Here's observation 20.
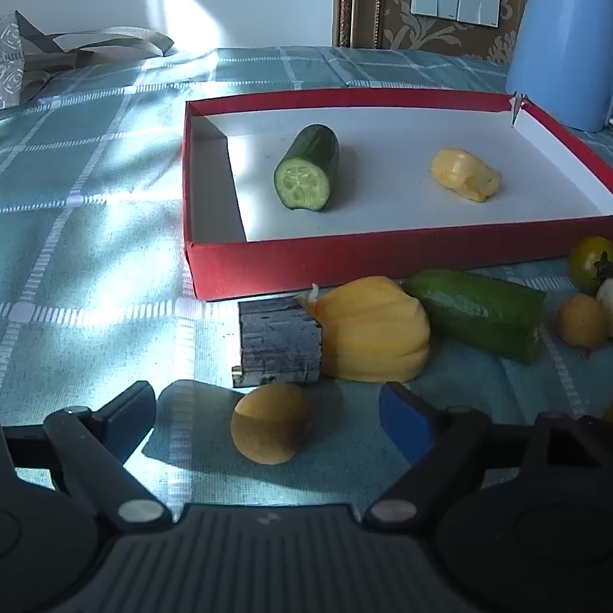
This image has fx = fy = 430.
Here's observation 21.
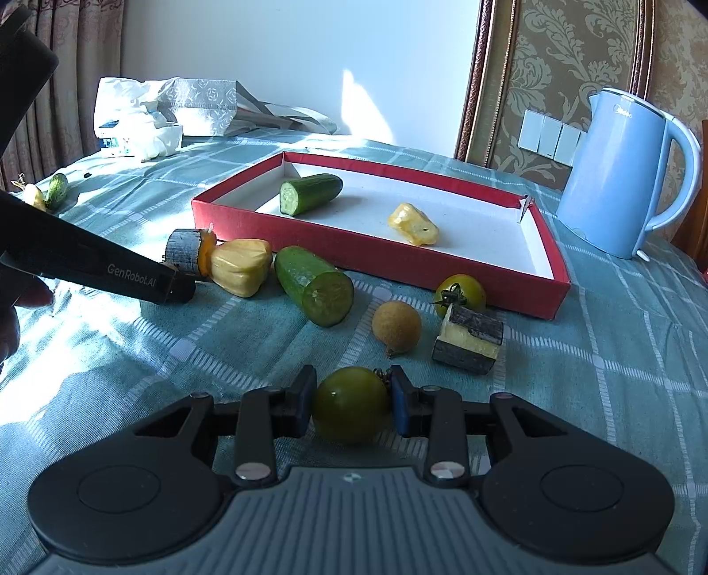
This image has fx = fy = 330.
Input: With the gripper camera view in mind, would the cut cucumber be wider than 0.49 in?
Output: Yes
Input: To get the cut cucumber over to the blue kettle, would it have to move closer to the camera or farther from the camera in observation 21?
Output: farther
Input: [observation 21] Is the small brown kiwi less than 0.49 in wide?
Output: No
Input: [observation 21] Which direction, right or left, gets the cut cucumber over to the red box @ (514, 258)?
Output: right
